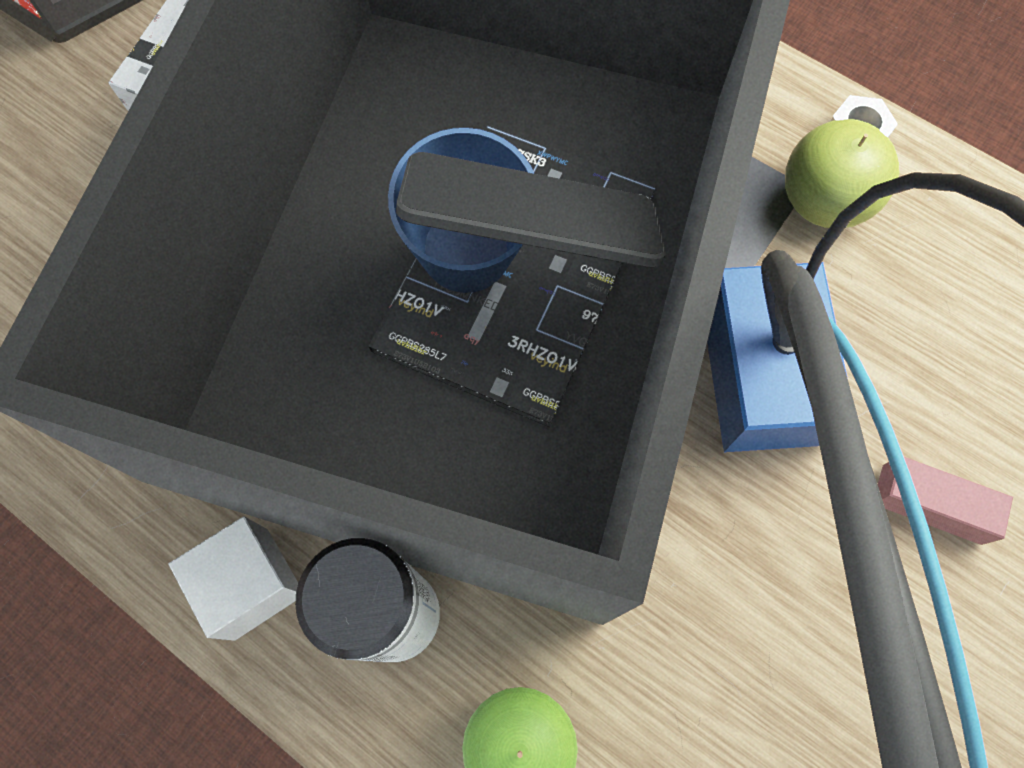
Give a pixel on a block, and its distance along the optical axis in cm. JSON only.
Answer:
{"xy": [951, 502], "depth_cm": 48.2}

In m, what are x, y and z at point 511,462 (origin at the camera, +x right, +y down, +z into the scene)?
(0.000, 0.049, 0.517)

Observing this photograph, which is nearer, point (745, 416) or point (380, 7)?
point (745, 416)

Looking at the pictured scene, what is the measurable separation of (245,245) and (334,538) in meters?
0.202

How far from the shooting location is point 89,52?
0.629m

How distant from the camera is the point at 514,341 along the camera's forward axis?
0.533 meters

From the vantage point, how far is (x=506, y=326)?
536 mm

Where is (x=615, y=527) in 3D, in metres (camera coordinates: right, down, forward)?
(0.052, 0.072, 0.411)

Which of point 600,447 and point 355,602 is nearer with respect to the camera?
point 355,602

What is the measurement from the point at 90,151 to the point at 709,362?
1.535 ft

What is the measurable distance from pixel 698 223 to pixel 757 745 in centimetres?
29.4

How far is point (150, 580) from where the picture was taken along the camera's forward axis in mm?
499

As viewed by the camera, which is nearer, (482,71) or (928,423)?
(928,423)

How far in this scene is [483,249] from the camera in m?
0.546

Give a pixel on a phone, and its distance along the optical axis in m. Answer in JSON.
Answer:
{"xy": [530, 209], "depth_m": 0.432}

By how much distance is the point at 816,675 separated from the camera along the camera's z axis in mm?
477

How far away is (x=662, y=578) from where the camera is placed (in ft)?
1.627

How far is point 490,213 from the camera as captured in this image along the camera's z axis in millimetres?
421

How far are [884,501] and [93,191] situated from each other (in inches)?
18.36
